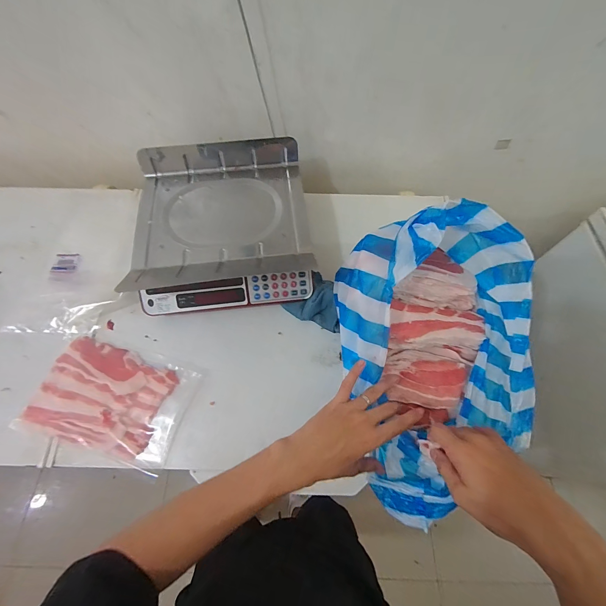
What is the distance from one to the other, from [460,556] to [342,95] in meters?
1.723

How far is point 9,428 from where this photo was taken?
535mm

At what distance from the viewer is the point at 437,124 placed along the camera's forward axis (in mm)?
706

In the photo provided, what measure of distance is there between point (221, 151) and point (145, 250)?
0.272m

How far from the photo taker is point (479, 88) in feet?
2.104

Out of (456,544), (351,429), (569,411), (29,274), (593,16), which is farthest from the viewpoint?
(456,544)

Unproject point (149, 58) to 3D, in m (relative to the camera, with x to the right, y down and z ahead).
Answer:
(-0.310, -0.493, 0.599)

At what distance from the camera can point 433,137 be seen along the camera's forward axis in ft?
2.384

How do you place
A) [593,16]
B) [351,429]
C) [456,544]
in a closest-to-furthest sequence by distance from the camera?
1. [351,429]
2. [593,16]
3. [456,544]

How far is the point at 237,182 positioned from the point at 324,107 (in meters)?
0.269

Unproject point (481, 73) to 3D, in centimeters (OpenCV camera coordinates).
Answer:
(37.5, -48.2, 62.4)

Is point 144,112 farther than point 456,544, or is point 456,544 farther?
point 456,544

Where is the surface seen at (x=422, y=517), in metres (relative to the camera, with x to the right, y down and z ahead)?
(0.151, 0.271, 0.376)

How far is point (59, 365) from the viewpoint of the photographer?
0.586m

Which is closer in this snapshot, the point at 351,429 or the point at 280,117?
the point at 351,429

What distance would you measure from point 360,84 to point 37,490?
2135mm

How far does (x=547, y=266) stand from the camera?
3.314 feet

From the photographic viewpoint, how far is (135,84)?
25.15 inches

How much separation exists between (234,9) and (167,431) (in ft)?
2.406

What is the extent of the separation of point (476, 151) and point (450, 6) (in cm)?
29.2

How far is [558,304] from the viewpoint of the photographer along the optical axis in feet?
3.306

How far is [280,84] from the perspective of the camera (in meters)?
0.619

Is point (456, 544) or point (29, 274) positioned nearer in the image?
point (29, 274)
